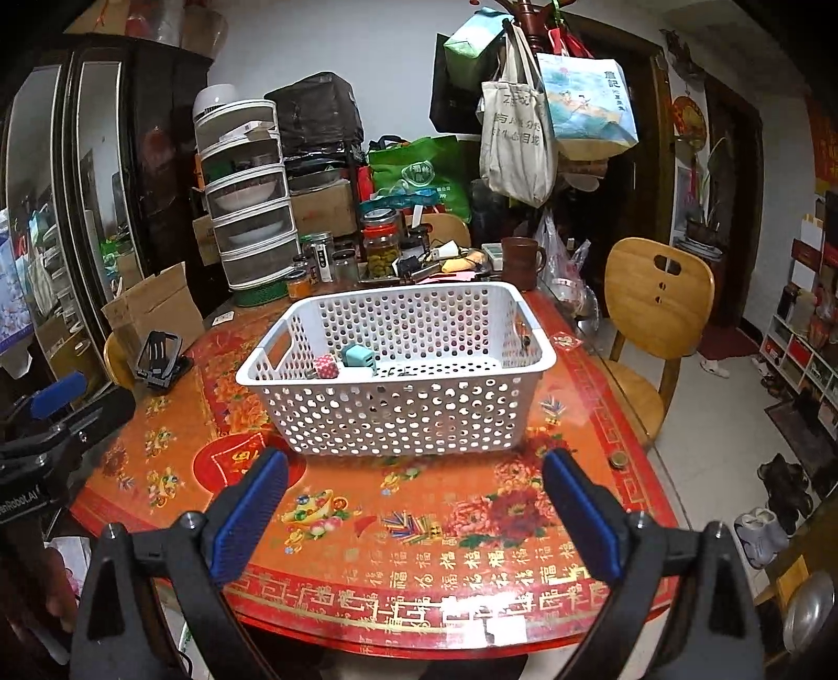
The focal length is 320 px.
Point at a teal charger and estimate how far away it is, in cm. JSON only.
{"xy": [357, 357], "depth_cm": 44.1}
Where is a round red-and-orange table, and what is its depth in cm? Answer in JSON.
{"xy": [430, 529], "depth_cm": 27.3}
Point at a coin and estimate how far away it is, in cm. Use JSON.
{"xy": [617, 459], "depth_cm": 29.5}
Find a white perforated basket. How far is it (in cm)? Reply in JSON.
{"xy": [397, 414], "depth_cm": 29.2}
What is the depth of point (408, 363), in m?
0.49
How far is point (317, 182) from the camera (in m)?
1.06
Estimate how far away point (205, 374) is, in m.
0.55
